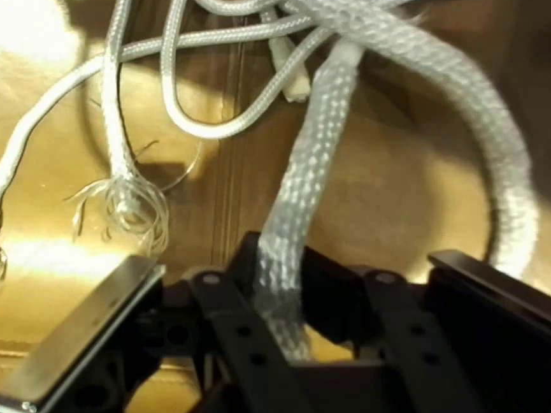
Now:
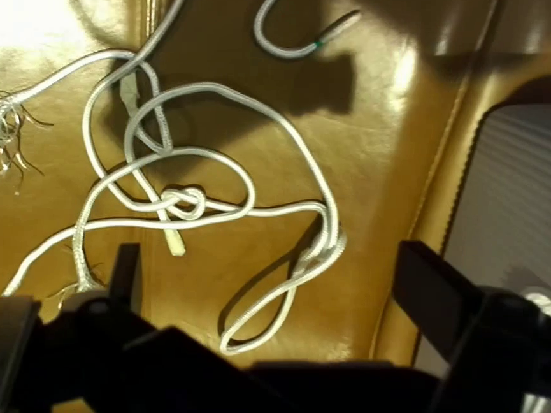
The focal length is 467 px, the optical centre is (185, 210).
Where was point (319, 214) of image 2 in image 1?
out of view
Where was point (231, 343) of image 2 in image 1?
hidden
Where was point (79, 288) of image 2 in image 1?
[113, 184]
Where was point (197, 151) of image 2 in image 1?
out of view
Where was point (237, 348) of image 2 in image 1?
hidden
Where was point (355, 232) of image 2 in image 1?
out of view
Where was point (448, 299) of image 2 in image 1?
on the gripper
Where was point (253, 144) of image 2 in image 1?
out of view
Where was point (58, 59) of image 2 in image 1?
out of view
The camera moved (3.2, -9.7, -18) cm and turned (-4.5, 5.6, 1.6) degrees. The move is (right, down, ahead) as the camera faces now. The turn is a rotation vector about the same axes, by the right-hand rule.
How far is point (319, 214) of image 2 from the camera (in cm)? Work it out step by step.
In image 1: out of view, so can't triangulate
Depth ≈ 36.6 cm
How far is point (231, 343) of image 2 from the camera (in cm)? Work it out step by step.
In image 1: hidden, so can't triangulate
Depth ≈ 41.9 cm
